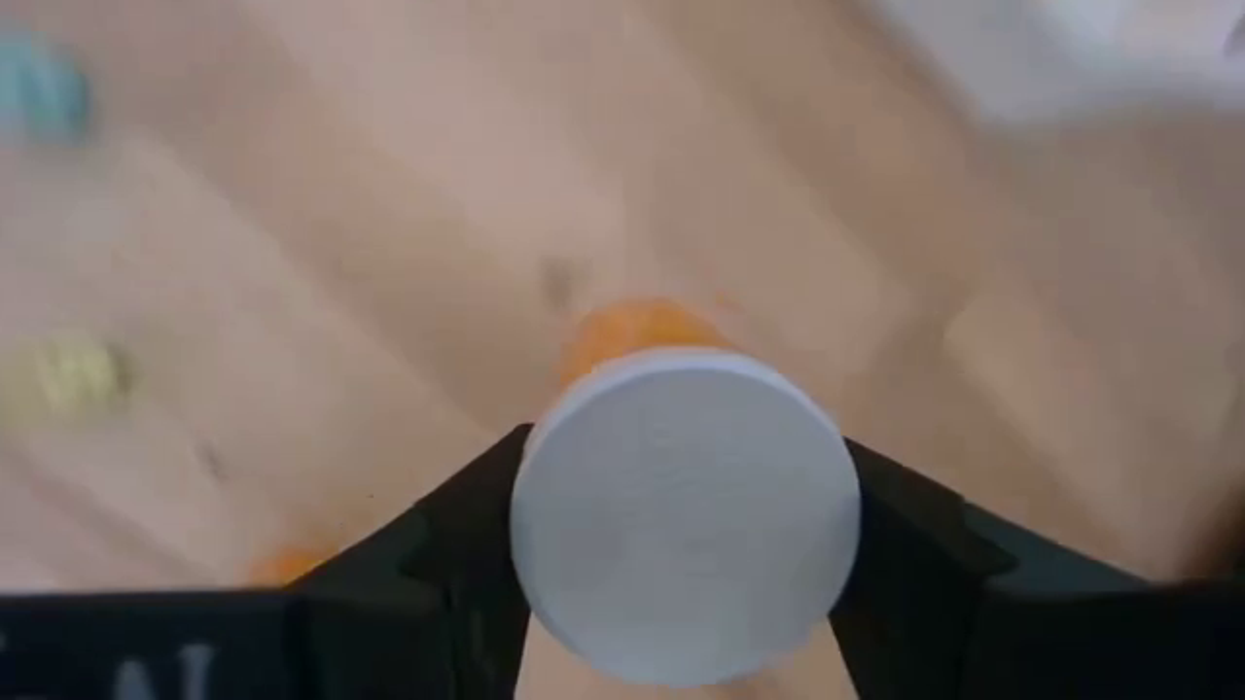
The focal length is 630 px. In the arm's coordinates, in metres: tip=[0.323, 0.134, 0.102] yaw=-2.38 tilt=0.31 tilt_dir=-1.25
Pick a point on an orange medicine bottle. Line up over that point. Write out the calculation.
Orange medicine bottle: at (685, 510)
Going straight down, the gripper lands at: (682, 457)
Offset right in the image ≈ -0.007 m
Offset up in the image ≈ 0.001 m
Image right, in the arm's axes = (cos(yaw), sin(yaw)) = (cos(-2.38), sin(-2.38)) = (-0.724, -0.690)
Image up, in the arm's axes = (-sin(yaw), cos(yaw)) = (0.690, -0.724)
Move = offset right * image right + offset up * image up = -0.007 * (-0.724, -0.690) + 0.001 * (0.690, -0.724) = (0.006, 0.004) m
New position = tip + move = (0.323, 0.134) + (0.006, 0.004) = (0.329, 0.138) m
Length of the move = sqrt(0.006^2 + 0.004^2) = 0.007 m
Already lined up (within 0.02 m)? 0.007 < 0.02, so yes
